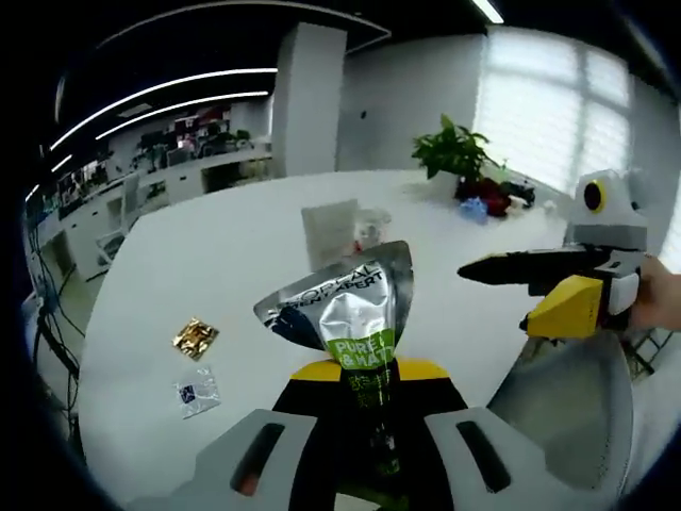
- Check whether the distance from the camera to the gold packet at 196,336 is below 5in.
- No.
- Give the depth of the white desk at 213,256 relative to the camera.
- The camera is 17.1in from the white desk at 213,256.
- What's the depth to the point at 421,99?
- 82.0in.
- Taking 7in as the threshold, is the silver sachet at 345,309 beyond it from the camera?
- No.
- From the camera, how far is the red-collared pump bottle at 370,226?
- It's 9.4in away.
- Judge whether the white tube at 327,232 lies more than 10in away from the camera.
- No.
- what is distance of the point at 485,112 to the camera
- It's 64.6in away.
- What distance separates the red-collared pump bottle at 370,226 from the gold packet at 196,336?
- 11.8in or so.
